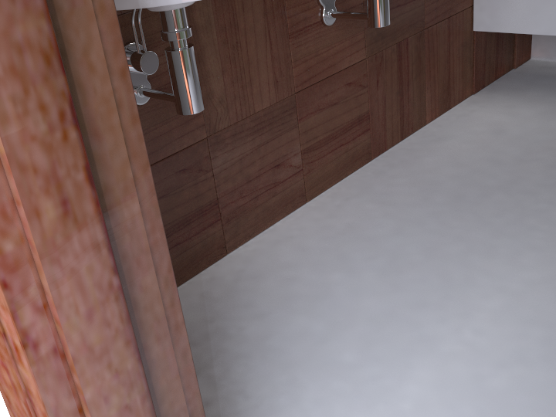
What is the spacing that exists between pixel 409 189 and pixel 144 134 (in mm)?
814

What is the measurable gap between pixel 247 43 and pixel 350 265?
568mm

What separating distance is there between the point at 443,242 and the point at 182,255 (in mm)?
620

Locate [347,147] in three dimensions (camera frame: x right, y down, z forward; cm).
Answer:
(20, -18, 200)

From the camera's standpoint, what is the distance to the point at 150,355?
0.65m

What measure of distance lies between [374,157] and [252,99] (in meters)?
0.60

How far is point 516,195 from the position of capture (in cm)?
181

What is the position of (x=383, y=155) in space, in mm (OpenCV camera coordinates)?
(324, -163, 2135)

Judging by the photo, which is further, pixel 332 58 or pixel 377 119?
pixel 377 119

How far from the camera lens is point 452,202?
5.97ft

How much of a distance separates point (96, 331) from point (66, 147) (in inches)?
6.3

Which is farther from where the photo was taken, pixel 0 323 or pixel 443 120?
pixel 443 120

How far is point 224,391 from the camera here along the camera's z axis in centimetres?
127

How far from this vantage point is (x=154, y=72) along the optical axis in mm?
1333

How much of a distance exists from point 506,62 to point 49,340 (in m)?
2.45

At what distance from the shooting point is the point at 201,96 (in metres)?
1.28

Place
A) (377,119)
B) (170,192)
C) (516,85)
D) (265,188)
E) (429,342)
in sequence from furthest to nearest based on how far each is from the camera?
(516,85)
(377,119)
(265,188)
(170,192)
(429,342)

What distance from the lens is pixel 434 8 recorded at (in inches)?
85.6

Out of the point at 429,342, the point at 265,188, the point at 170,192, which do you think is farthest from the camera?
the point at 265,188

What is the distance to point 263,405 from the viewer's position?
48.5 inches

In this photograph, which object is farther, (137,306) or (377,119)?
(377,119)

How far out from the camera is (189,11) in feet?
4.73

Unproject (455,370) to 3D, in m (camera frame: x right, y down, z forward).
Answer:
(0.32, 0.29, 1.26)
